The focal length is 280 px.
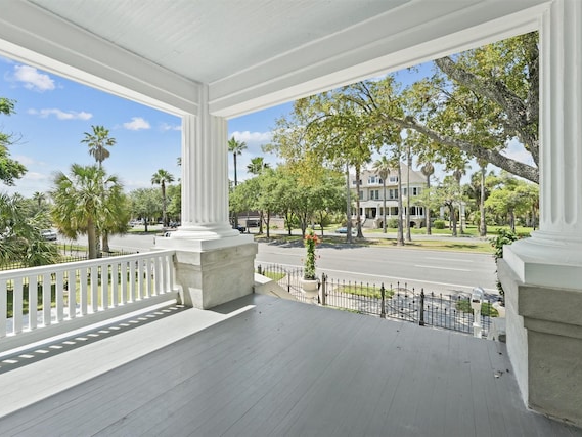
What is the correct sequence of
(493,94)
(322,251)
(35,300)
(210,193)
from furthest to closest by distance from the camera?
(322,251), (493,94), (210,193), (35,300)

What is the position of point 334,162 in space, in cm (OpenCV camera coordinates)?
(110, -142, 714)

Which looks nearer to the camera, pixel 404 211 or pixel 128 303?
pixel 128 303

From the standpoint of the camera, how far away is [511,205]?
681 inches

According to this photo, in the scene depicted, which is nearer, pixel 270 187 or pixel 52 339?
pixel 52 339

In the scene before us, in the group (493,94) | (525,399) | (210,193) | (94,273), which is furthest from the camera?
(493,94)

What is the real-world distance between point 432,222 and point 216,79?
28006 mm

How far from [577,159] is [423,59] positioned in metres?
1.35

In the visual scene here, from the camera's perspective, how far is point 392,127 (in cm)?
645

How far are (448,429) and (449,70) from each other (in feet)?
16.8

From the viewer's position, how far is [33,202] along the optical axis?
5993mm

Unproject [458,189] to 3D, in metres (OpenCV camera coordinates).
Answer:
(12.81, -2.19, 21.88)

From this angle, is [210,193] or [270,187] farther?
[270,187]

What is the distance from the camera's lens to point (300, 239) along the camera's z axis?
19.8 meters

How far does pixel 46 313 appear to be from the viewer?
7.59ft

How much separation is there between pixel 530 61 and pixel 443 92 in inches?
68.9

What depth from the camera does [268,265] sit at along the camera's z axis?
11069mm

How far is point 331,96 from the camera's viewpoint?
20.7 feet

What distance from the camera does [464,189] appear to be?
23017 millimetres

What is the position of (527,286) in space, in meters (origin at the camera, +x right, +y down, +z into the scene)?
(1.23, 0.35, 1.50)

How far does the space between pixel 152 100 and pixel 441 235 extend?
76.1ft

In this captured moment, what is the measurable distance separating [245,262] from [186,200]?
110 cm

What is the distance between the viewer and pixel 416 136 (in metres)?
6.95
